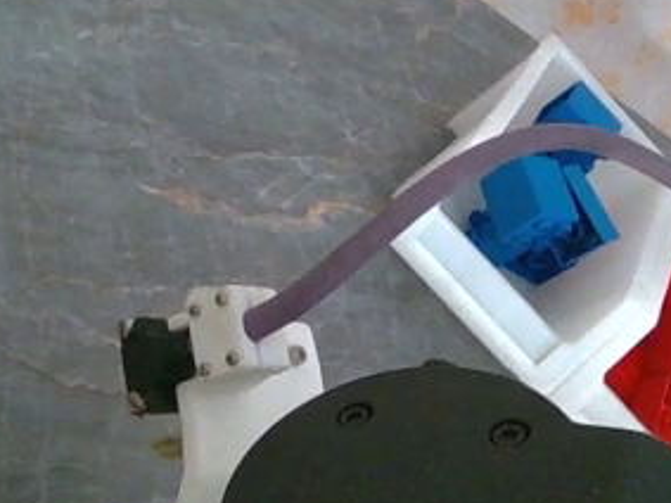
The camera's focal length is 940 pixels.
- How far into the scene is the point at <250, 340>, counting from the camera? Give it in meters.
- 0.229m
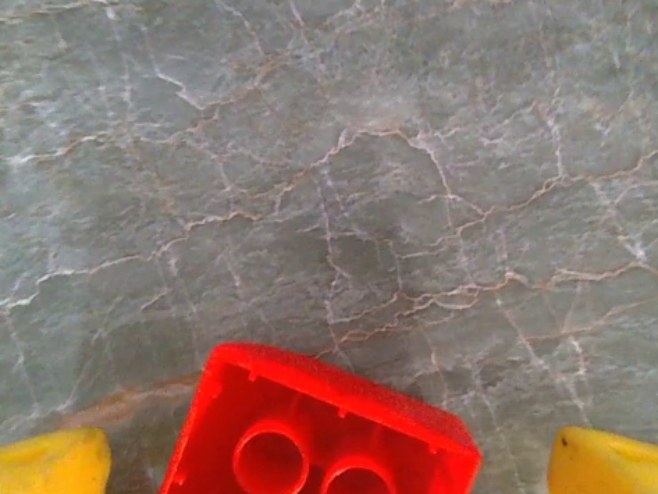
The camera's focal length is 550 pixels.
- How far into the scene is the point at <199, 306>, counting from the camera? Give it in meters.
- 0.114m
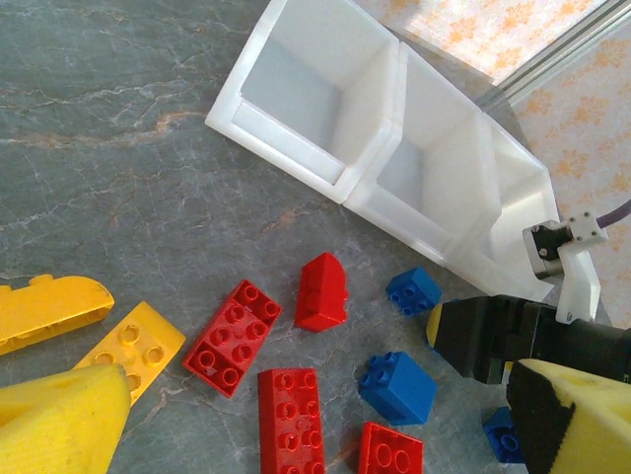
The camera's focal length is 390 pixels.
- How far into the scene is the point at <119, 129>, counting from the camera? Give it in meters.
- 0.257m
